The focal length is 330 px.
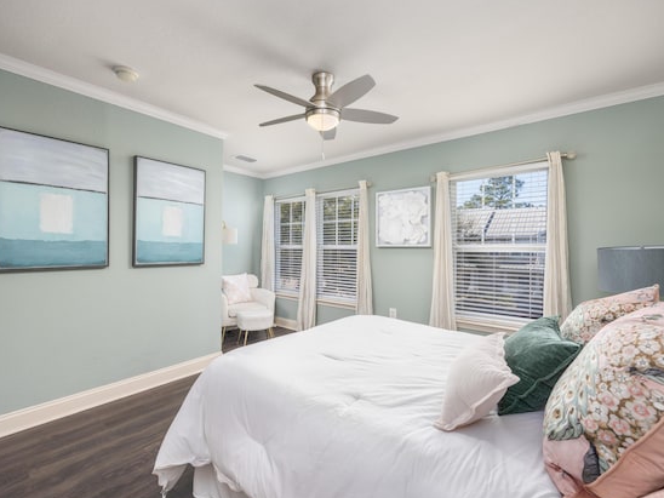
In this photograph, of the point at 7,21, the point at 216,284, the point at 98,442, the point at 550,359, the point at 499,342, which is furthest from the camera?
the point at 216,284

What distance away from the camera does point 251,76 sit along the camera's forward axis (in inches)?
98.4

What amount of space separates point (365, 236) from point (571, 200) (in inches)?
89.0

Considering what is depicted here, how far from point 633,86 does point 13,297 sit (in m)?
5.10

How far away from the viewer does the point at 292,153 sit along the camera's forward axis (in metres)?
4.59

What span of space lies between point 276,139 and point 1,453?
3.62 metres

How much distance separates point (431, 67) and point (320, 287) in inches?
136

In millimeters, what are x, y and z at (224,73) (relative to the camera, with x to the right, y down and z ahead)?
(-822, -1342, 2460)

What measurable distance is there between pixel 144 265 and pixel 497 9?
11.1 feet

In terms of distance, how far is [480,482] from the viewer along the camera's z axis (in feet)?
3.21

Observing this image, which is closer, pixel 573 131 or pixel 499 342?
pixel 499 342

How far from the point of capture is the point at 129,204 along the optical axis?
3.00 meters

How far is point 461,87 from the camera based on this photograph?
272 centimetres

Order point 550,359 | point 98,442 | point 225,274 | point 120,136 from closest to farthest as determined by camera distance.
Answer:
point 550,359
point 98,442
point 120,136
point 225,274

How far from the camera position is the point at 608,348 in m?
0.95

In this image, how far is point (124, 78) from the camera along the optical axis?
8.09ft

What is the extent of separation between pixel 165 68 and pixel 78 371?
8.31 feet

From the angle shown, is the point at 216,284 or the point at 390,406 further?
the point at 216,284

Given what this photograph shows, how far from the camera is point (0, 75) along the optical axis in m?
2.27

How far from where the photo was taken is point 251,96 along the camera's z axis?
282 cm

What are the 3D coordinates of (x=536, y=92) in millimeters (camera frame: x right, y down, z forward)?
(1743, -1342, 2829)

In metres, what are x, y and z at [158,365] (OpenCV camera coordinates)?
(-1.74, 1.16, 3.23)

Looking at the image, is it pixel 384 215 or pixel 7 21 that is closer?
pixel 7 21
